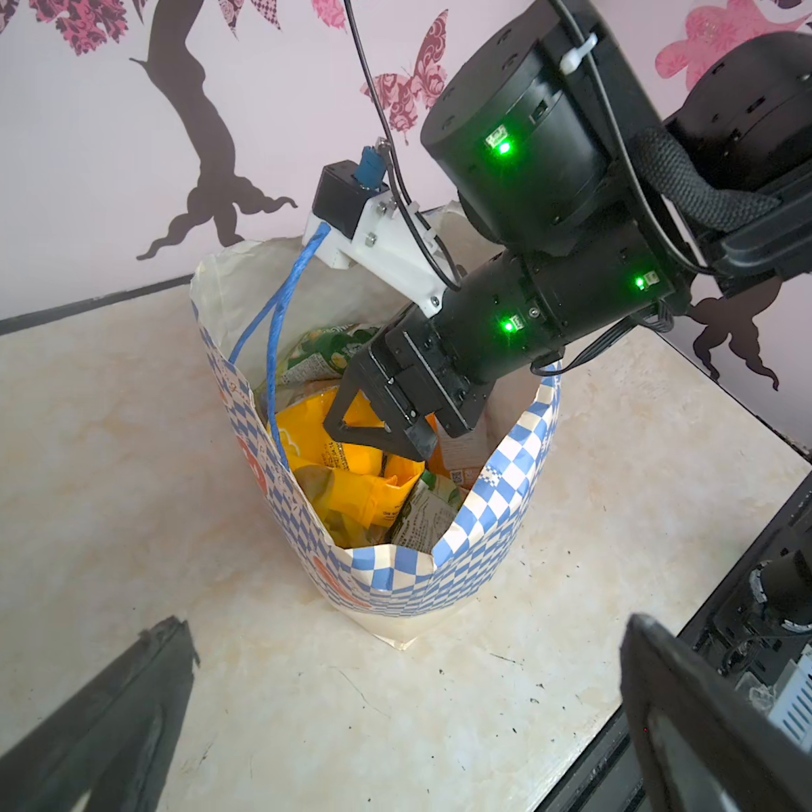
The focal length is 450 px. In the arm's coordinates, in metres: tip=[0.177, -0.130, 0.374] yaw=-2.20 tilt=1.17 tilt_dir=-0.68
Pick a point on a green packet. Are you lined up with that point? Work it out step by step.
Green packet: at (432, 505)
Spot straight below the gripper: (337, 759)
Error right in the picture ≈ 0.046 m
Error up in the picture ≈ 0.119 m
Picture right, in the arm's axes = (cos(yaw), sin(yaw)) = (cos(-2.20), sin(-2.20)) = (-0.589, -0.808)
Picture up, in the arm's axes = (-sin(yaw), cos(yaw)) = (0.808, -0.589)
Move = error right × picture right + error up × picture up = 0.046 × (-0.589, -0.808) + 0.119 × (0.808, -0.589) = (0.069, -0.107) m
New position = tip + move = (0.177, -0.130) + (0.069, -0.107) = (0.246, -0.237) m
Distance to move = √(0.069² + (-0.107)²) = 0.127 m
Lined up (within 0.02 m)? 0.127 ≥ 0.02, so no
